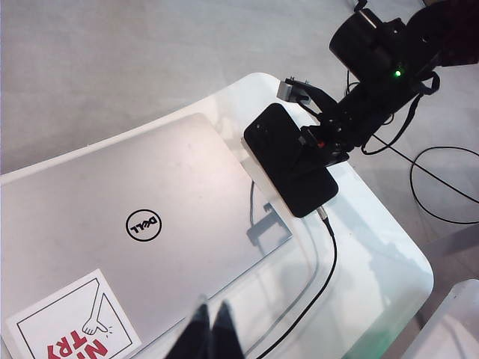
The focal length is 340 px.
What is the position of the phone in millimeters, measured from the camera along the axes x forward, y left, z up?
(496, -62, 32)
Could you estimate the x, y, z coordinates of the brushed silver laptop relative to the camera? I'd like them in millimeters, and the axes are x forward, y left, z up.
(405, 113, -53)
